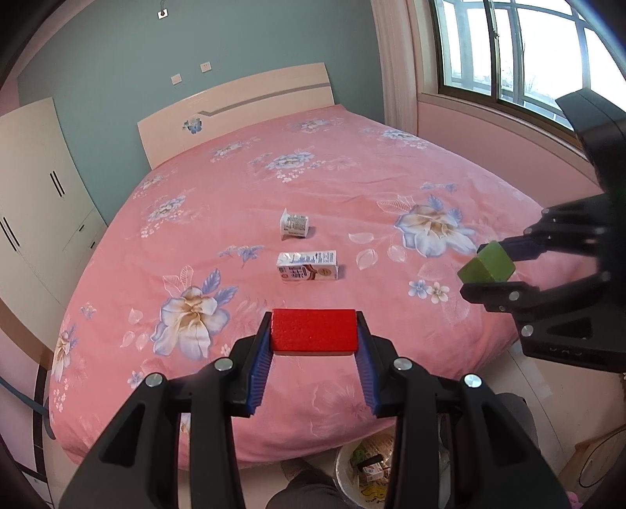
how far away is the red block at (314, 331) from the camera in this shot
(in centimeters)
Around 10.4 cm.
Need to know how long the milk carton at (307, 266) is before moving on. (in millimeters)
around 121 mm
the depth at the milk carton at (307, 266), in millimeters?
470 mm from the camera.
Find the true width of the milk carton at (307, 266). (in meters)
0.057 m or so.
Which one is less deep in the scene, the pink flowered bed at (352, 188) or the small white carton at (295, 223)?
The small white carton is closest.
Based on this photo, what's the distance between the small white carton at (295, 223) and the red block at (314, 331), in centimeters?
It comes to 48.0 cm.
